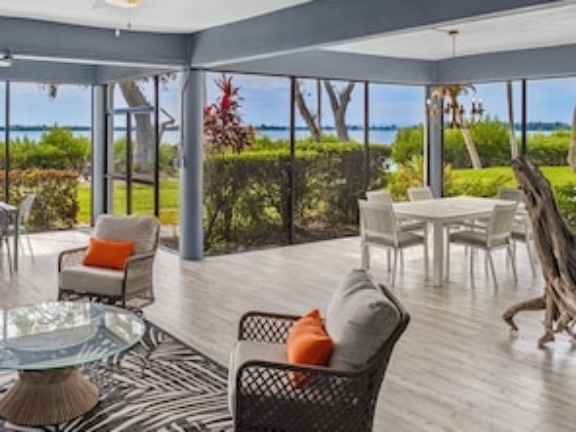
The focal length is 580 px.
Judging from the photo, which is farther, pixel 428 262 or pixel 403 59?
pixel 403 59

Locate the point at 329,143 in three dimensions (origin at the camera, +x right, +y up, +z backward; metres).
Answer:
(0.59, 1.14, -9.13)

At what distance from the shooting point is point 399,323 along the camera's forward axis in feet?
8.51

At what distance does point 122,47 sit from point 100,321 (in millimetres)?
3992

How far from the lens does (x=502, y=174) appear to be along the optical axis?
9.96m

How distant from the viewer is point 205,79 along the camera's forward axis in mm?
7196

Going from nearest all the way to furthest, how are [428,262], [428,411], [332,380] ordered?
[332,380] → [428,411] → [428,262]

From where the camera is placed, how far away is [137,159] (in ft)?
28.3

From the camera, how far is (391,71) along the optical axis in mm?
9373

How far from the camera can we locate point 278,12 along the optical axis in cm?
574

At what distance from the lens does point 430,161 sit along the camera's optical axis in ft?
33.9

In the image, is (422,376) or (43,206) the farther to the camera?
(43,206)

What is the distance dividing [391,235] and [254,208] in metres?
2.41

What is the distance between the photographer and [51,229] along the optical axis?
919cm

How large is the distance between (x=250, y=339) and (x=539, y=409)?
1695 mm

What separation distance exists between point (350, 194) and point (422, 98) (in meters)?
2.28

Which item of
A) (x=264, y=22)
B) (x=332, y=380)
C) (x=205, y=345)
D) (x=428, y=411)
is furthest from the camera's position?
(x=264, y=22)

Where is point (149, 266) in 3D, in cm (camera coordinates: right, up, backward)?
(-109, -39, -444)

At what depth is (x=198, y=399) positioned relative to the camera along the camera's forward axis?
350cm

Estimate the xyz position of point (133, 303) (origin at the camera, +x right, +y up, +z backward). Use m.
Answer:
(-1.20, -0.67, -4.40)

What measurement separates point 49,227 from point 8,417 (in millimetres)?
6670

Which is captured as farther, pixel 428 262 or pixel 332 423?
pixel 428 262

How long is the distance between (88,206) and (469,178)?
6418 millimetres
